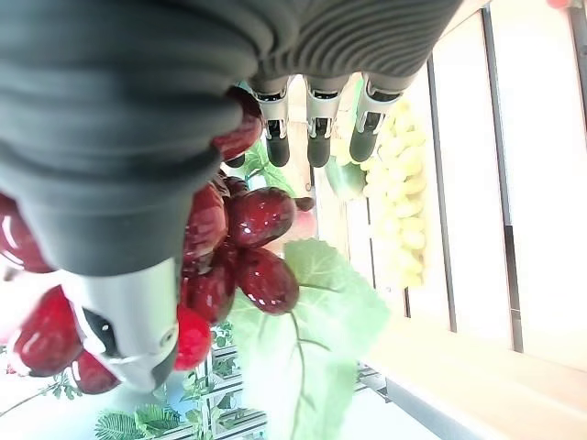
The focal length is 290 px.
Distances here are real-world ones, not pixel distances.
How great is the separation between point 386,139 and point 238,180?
308mm

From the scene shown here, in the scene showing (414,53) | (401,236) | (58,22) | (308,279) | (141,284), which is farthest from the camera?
(401,236)

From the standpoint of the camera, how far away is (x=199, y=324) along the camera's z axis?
0.114 m

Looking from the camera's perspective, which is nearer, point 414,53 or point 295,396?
point 414,53

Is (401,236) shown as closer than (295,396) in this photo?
No

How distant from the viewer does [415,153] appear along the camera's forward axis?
346mm

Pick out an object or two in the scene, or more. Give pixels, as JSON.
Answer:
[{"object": "green leaf", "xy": [312, 312]}]

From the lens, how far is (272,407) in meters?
0.158

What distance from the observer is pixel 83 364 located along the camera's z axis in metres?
0.096

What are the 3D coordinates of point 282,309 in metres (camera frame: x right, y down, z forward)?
(0.001, 0.034, 0.131)

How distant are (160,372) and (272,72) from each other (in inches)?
3.67

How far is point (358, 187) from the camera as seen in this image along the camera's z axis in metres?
0.456

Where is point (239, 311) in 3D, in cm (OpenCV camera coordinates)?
(-2.0, 3.9, 14.6)

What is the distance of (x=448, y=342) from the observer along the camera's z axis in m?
0.296

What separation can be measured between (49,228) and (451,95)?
0.382 metres

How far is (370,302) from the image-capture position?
6.06 inches

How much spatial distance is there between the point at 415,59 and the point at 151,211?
0.091 meters

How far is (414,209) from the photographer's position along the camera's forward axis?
34.2 cm
